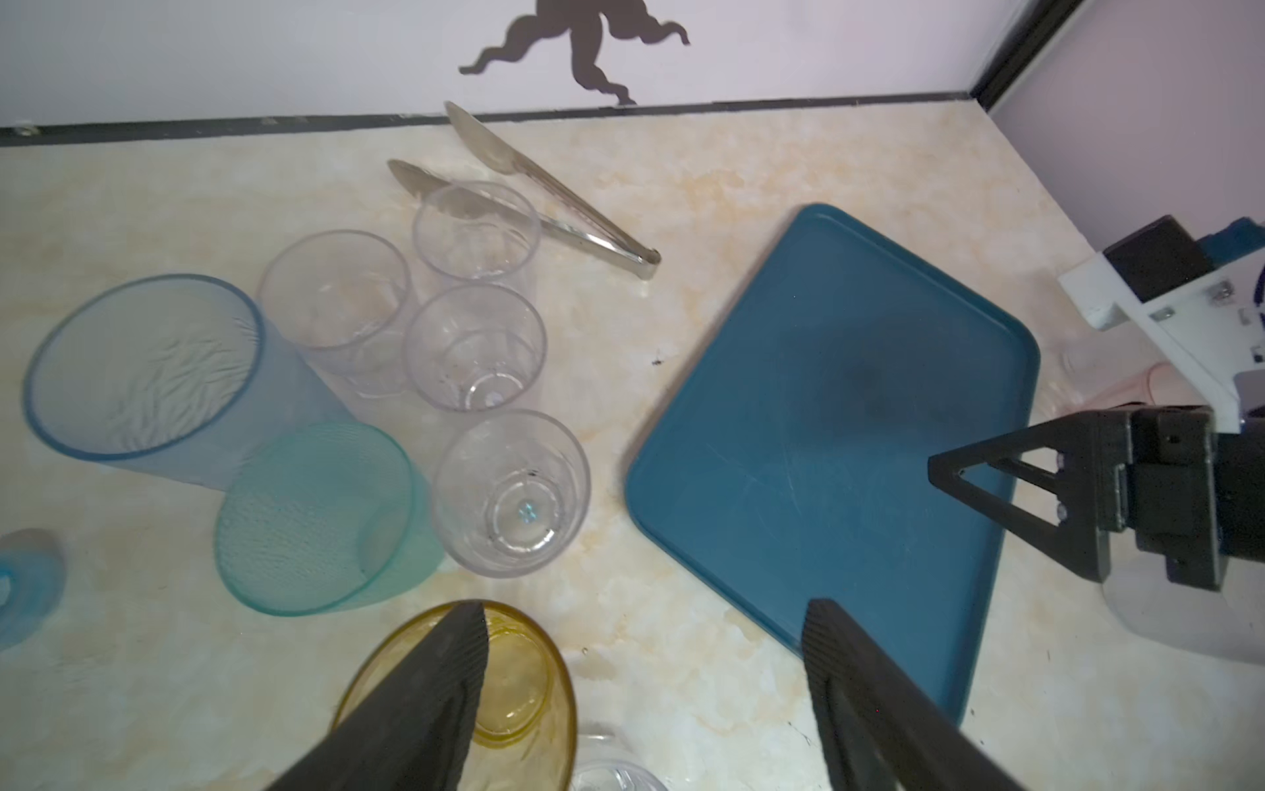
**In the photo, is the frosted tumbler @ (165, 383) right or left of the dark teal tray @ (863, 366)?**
left

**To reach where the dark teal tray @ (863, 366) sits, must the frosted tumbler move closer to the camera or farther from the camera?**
farther

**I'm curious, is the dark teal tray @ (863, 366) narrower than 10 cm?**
nope

